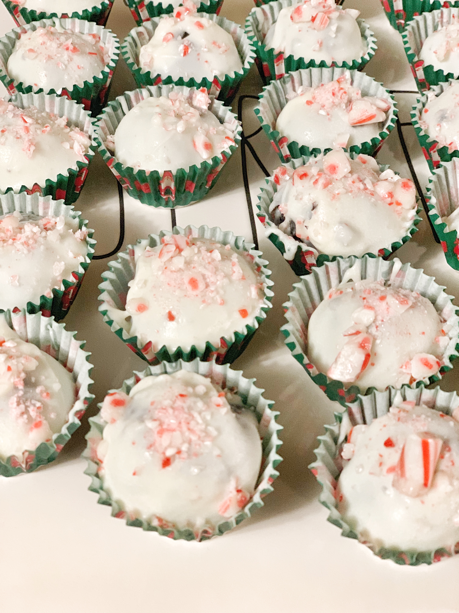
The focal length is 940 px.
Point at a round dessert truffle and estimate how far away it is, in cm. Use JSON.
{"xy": [179, 451], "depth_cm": 21.1}
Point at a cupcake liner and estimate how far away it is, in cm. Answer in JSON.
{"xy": [247, 399], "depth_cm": 23.4}
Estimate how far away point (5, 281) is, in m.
0.25
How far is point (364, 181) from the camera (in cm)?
26.8
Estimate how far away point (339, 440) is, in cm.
22.5
